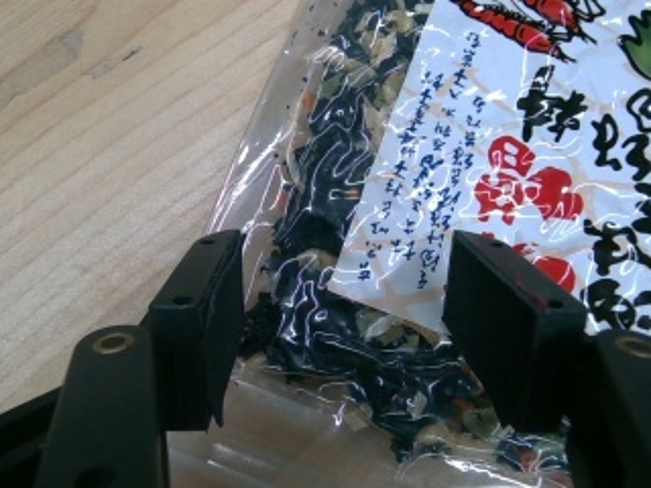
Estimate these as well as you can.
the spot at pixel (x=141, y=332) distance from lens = 65 millimeters
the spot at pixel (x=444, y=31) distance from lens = 112 millimeters
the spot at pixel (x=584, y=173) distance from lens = 102 millimeters
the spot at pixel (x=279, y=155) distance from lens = 109 millimeters
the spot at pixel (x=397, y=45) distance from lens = 110 millimeters
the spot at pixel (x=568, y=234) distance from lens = 99 millimeters
